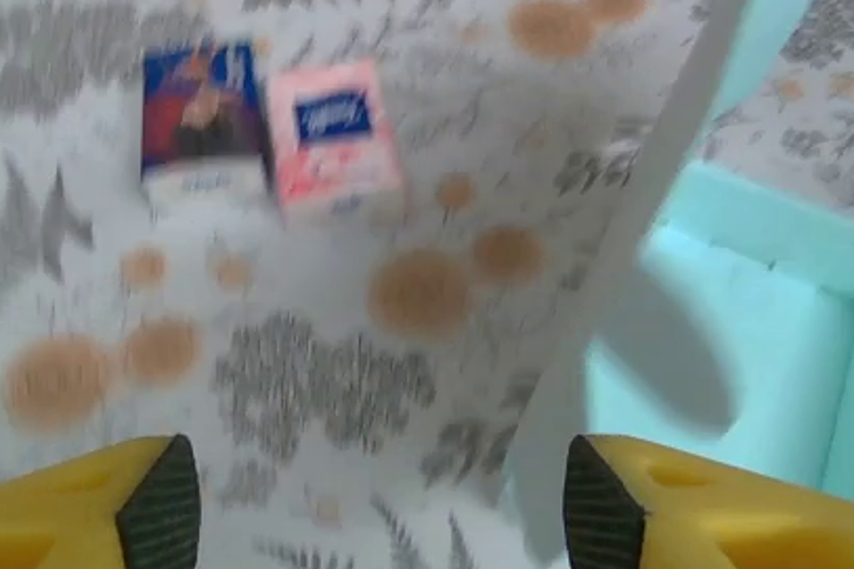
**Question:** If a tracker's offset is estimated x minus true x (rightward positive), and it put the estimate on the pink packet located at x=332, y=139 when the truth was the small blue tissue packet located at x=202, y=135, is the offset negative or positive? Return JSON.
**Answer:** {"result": "positive"}

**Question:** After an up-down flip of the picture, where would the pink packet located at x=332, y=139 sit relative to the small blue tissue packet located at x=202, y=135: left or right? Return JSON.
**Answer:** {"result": "right"}

